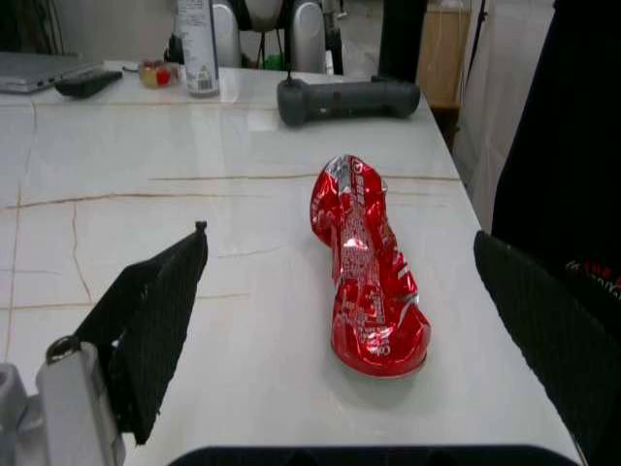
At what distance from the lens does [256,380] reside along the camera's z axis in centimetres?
15.2

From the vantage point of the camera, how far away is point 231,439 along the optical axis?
0.442ft

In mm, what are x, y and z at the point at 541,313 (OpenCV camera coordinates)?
(66, 16, 87)

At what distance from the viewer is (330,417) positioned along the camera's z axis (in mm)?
140

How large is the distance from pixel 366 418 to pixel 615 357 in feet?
0.303

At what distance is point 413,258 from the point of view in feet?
0.709

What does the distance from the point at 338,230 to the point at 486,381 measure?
98mm

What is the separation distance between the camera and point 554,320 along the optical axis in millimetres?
83

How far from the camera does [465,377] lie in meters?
0.154

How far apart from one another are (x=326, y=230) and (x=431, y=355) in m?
0.084

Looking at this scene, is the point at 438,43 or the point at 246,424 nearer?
the point at 246,424

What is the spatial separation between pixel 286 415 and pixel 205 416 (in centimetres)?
3.6

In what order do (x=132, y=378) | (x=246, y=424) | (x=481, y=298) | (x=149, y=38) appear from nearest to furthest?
1. (x=132, y=378)
2. (x=246, y=424)
3. (x=481, y=298)
4. (x=149, y=38)

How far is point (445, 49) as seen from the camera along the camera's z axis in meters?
1.753

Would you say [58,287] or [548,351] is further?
[58,287]

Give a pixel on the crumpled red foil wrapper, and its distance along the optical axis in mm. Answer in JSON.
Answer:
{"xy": [368, 265], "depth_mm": 178}

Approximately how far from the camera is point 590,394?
73 mm

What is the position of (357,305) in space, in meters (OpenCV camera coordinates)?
(0.027, 0.026, 0.163)
